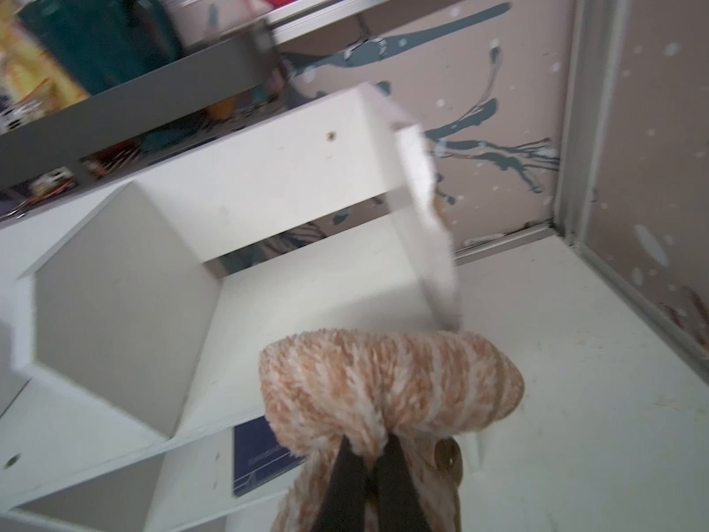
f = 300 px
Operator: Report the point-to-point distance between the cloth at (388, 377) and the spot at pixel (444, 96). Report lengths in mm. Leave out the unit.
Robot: 475
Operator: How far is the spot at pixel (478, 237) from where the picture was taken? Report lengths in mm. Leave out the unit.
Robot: 613
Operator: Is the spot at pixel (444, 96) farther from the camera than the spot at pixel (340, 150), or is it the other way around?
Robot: spot at pixel (444, 96)
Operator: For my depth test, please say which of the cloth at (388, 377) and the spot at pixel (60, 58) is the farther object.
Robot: spot at pixel (60, 58)
